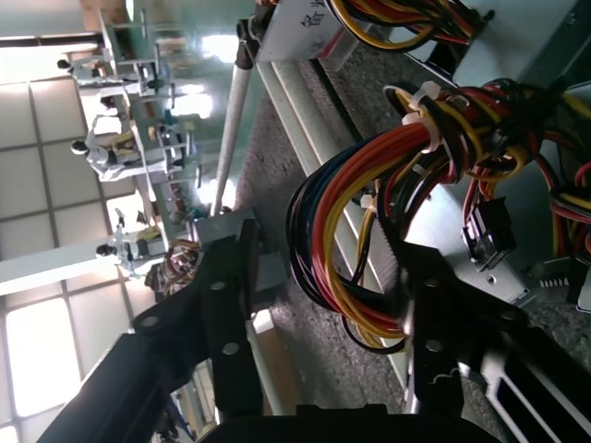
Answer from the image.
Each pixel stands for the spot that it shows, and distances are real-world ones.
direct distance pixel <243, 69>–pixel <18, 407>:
807 centimetres.
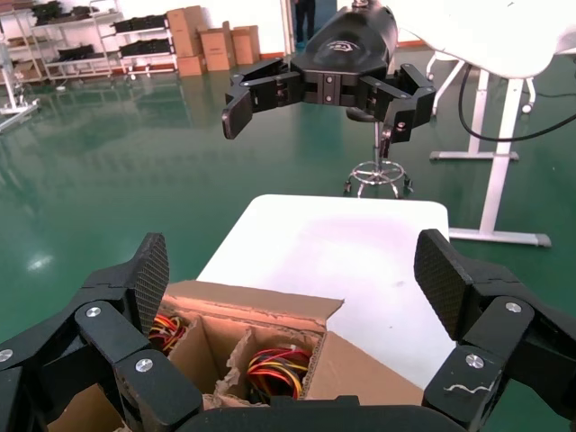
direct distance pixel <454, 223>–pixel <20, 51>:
667 centimetres.
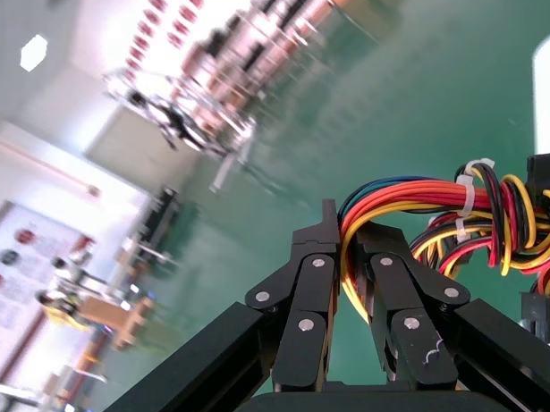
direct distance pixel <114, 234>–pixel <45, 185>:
130 centimetres.
